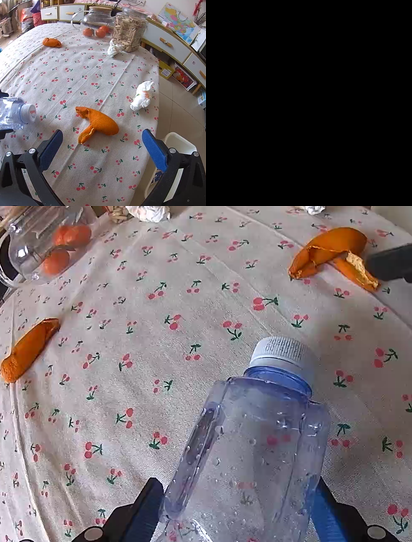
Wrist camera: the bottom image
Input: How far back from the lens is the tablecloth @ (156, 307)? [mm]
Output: 203 millimeters
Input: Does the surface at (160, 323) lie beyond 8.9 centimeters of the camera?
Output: Yep
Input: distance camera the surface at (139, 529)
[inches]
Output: 3.1 inches
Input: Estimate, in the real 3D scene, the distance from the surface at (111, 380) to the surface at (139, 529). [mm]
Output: 128 millimeters
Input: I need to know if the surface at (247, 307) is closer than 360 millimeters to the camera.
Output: Yep
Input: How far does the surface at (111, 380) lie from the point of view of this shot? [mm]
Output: 186 millimeters
